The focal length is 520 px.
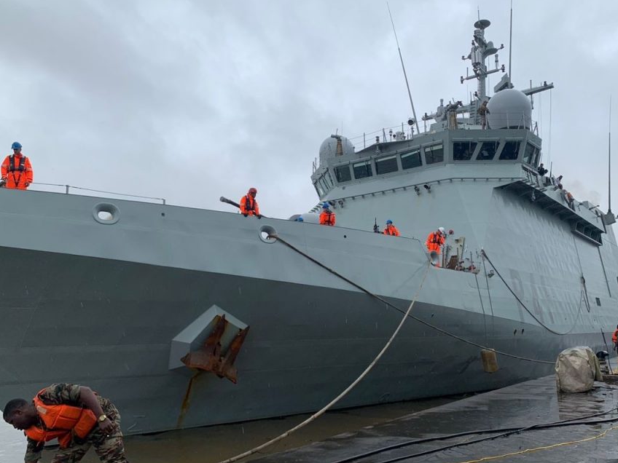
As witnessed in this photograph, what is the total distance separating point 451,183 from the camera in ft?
39.7

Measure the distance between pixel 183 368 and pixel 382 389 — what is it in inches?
160

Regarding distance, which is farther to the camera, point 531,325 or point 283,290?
point 531,325

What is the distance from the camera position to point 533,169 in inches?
515

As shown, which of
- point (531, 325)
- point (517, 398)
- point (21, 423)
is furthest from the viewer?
point (531, 325)

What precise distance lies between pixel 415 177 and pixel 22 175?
8.66 meters

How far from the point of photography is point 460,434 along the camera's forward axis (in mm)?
5982

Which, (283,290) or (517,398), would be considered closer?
(283,290)

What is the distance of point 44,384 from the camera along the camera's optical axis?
6401 millimetres

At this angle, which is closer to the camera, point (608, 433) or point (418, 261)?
point (608, 433)

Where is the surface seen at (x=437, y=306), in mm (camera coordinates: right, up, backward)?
(2347, -1374, -9329)

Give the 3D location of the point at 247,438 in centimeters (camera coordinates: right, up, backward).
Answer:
(-86, -291, -723)

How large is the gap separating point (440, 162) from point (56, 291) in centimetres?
907

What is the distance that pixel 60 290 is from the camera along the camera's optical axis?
6.11m

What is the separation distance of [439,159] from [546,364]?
20.3 feet

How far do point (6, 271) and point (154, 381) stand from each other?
2268 mm

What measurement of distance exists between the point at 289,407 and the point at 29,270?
4264 mm

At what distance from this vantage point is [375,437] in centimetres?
614

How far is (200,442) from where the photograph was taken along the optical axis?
6942mm

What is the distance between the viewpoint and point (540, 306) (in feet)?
41.4

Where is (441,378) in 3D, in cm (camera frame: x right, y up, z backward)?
(269, -298, -1037)

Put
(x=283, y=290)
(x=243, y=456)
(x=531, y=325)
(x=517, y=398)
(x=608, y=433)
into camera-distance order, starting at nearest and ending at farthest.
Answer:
(x=243, y=456) < (x=608, y=433) < (x=283, y=290) < (x=517, y=398) < (x=531, y=325)

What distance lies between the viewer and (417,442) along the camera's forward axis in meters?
5.66
